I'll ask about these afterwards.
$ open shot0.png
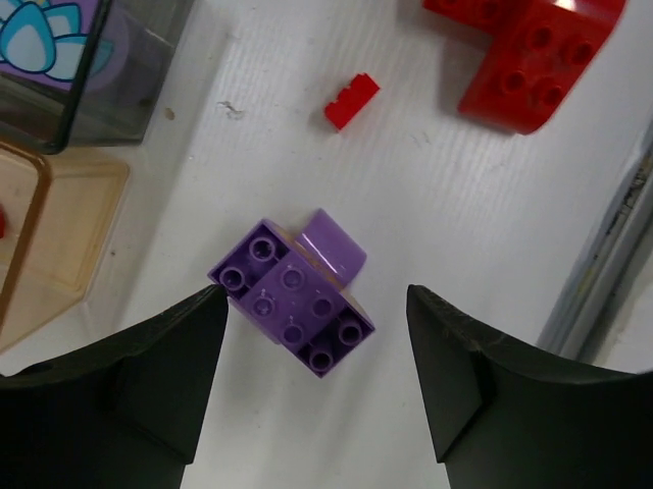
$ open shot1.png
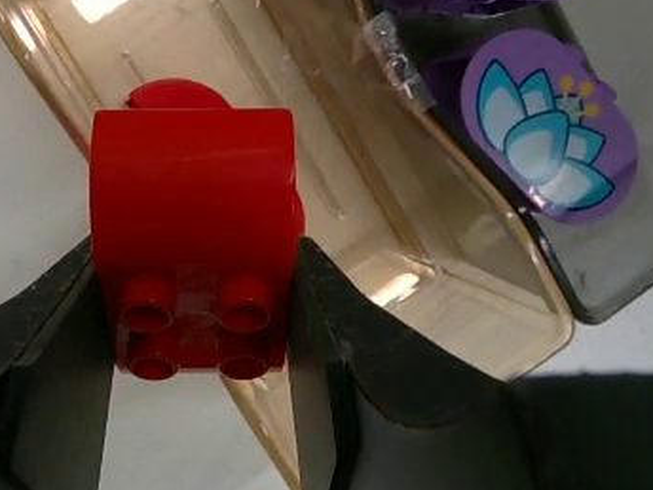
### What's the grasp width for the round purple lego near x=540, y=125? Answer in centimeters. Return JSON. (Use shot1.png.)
{"result_cm": 3.8}

